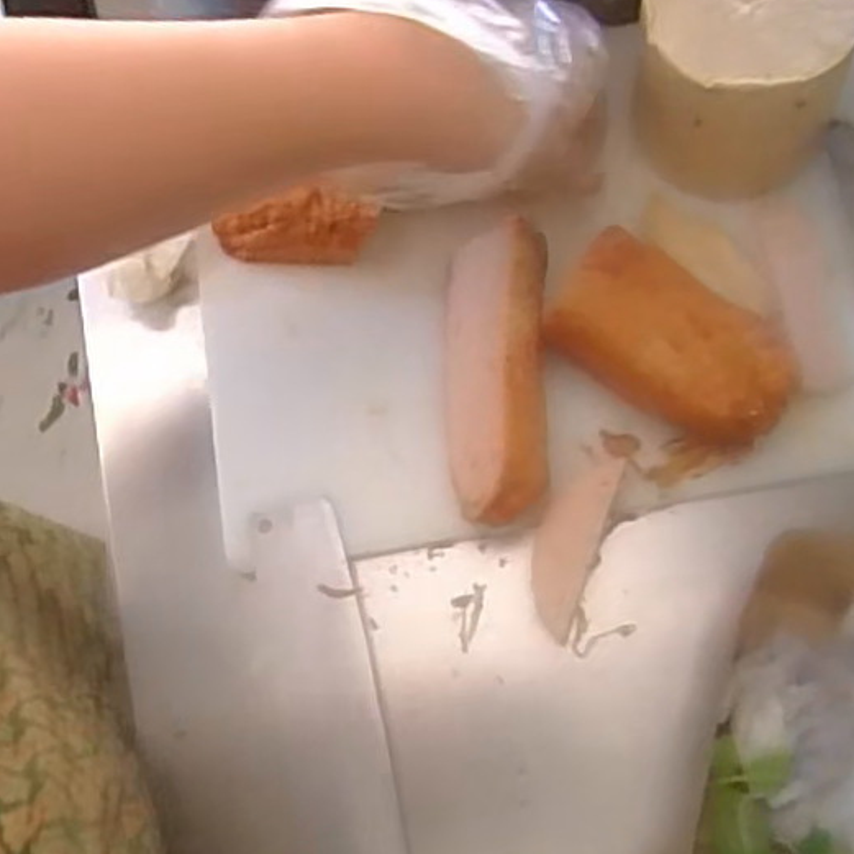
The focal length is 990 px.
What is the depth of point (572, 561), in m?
0.43
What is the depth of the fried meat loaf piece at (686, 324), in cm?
44.5
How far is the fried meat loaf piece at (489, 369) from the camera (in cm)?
44.8
